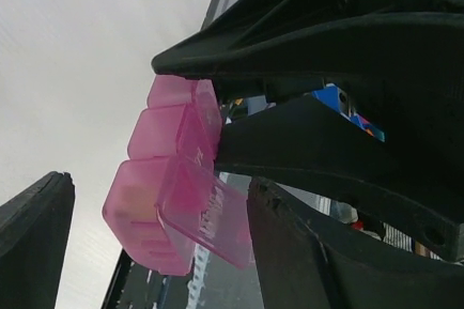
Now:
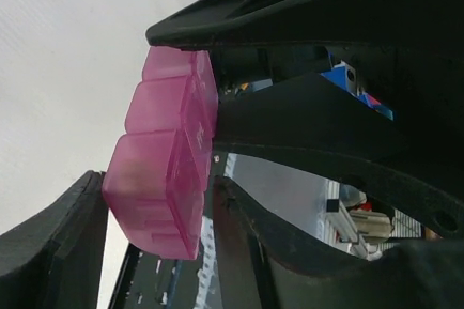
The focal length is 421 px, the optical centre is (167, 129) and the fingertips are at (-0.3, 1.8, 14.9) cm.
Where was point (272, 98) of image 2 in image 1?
[269, 121]
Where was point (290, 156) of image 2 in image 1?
[288, 176]
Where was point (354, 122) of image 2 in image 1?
[348, 144]
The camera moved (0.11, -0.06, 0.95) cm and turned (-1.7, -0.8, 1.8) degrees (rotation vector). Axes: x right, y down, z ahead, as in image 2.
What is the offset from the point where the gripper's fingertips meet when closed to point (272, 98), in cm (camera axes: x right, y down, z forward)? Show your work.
Match in image 1: (269, 121)
Lens distortion: small
Corrected for the turn = (269, 121) rotated by (1.7, 0.8, -1.8) degrees = (275, 105)
Parallax in y = 105 − 98 = 7 px, too small to triangulate
Depth ≈ 19.0 cm
Right of the camera = (x − centre x) × depth ÷ focal length = (272 − 167) × 19.0 ÷ 421 = 4.7 cm
Down from the camera = (y − centre y) × depth ÷ focal length = (98 − 129) × 19.0 ÷ 421 = -1.4 cm
Offset = (right, down, depth) − fingertips = (4.7, -1.4, 19.0) − (-0.3, 1.8, 14.9) = (5.0, -3.2, 4.1) cm
Between the fingers? no
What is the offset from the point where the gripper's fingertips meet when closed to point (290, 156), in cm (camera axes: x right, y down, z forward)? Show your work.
Match in image 1: (288, 176)
Lens distortion: small
Corrected for the turn = (288, 176) rotated by (1.7, 0.8, -1.8) degrees = (295, 160)
Parallax in x = 295 − 290 = 5 px, too small to triangulate
Depth ≈ 16.5 cm
Right of the camera = (x − centre x) × depth ÷ focal length = (290 − 167) × 16.5 ÷ 421 = 4.8 cm
Down from the camera = (y − centre y) × depth ÷ focal length = (156 − 129) × 16.5 ÷ 421 = 1.1 cm
Offset = (right, down, depth) − fingertips = (4.8, 1.1, 16.5) − (-0.3, 1.8, 14.9) = (5.1, -0.7, 1.6) cm
Between the fingers? no
